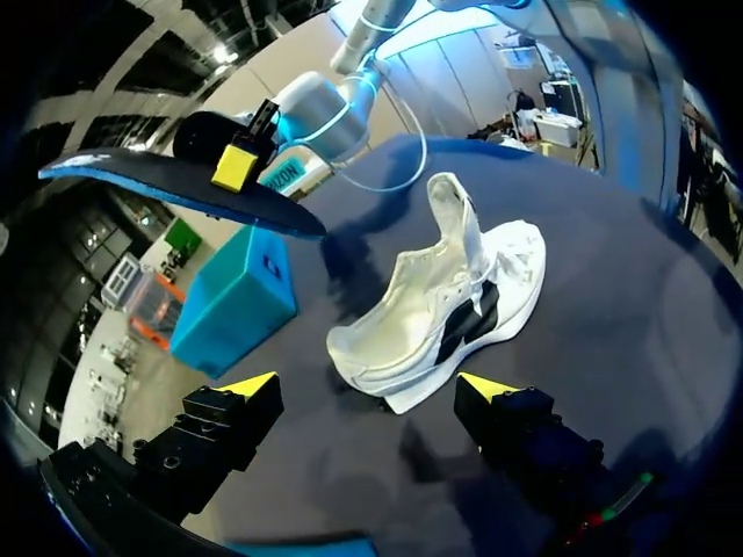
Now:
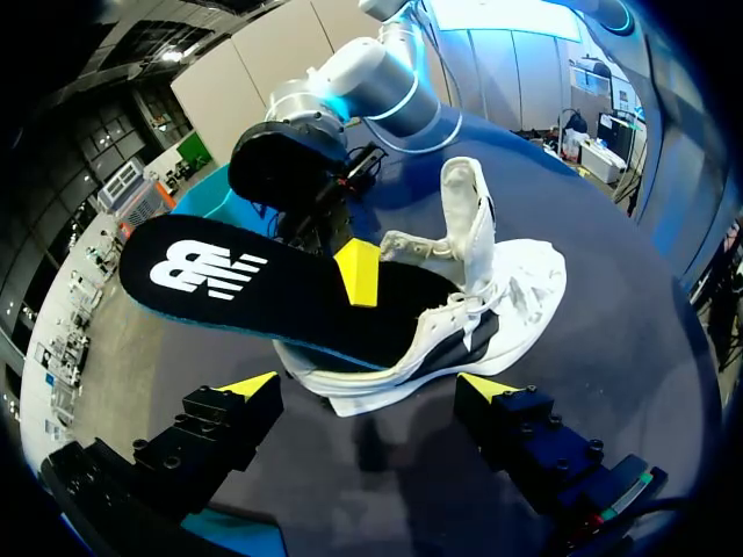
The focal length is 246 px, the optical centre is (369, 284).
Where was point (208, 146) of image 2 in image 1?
[195, 229]
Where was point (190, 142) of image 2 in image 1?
[176, 229]
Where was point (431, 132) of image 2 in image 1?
[400, 163]
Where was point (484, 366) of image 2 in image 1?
[501, 331]
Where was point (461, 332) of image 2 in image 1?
[469, 302]
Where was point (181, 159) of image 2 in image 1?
[171, 248]
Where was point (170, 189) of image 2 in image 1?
[169, 279]
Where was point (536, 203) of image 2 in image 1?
[505, 192]
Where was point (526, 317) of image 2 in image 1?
[519, 279]
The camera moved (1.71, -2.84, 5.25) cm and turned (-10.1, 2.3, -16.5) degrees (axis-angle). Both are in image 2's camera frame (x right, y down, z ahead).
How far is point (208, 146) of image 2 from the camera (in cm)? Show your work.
Match in image 1: (195, 229)
Lens distortion: too large to triangulate
Estimated depth ≈ 187.8 cm
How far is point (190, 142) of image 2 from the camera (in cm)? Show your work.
Match in image 1: (176, 229)
Lens distortion: too large to triangulate
Estimated depth ≈ 456.6 cm
